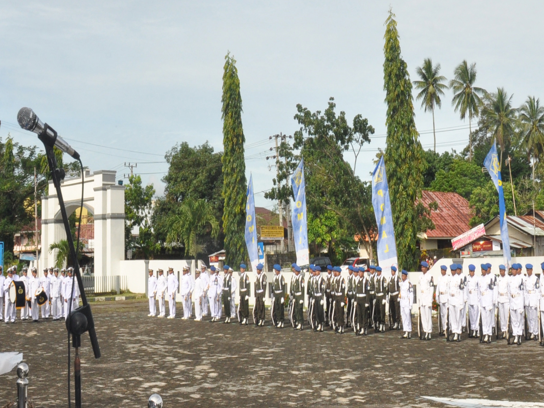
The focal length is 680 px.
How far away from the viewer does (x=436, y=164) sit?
5017 cm

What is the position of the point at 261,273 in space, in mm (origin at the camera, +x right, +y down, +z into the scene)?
(-321, 2257, 21867)

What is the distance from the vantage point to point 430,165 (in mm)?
49908

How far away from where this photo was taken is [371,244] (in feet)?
122

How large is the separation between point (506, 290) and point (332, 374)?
6.44 m

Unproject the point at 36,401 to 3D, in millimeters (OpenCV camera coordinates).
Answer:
(-3231, 2731, 9571)

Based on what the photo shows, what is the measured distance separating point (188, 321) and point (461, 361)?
13331mm

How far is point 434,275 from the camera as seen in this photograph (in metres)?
22.7

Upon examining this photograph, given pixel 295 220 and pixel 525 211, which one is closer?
pixel 295 220

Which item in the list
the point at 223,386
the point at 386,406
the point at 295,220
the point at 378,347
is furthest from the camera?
the point at 295,220

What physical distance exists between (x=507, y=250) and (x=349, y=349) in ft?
19.0

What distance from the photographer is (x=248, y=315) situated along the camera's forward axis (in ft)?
75.3

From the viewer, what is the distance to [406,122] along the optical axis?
27637mm

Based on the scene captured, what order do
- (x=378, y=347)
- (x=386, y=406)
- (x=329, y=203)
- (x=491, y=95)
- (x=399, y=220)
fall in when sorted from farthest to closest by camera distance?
(x=491, y=95) > (x=329, y=203) > (x=399, y=220) > (x=378, y=347) > (x=386, y=406)

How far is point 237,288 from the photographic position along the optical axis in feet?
77.4

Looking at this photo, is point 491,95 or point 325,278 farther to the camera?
point 491,95

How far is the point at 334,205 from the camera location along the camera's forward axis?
35.5 meters

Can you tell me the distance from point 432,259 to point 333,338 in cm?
1563

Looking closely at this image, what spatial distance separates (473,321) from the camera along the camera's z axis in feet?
54.9

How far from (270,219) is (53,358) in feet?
164

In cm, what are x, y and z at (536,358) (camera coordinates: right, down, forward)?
(514, 300, 1257)

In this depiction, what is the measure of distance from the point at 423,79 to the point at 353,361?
42.4m

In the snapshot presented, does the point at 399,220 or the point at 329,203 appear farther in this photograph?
the point at 329,203
